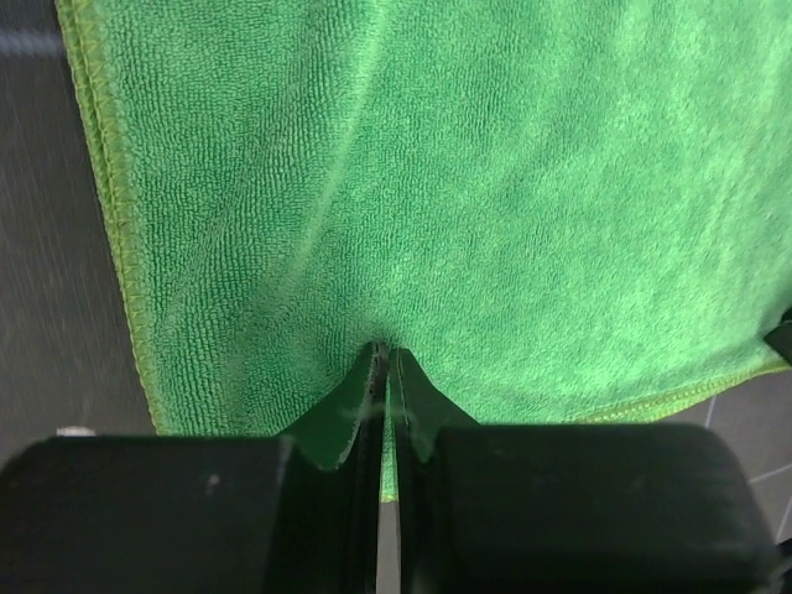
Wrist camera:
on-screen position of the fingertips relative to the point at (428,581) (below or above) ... above
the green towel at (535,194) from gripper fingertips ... 0.07 meters
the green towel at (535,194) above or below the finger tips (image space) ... above
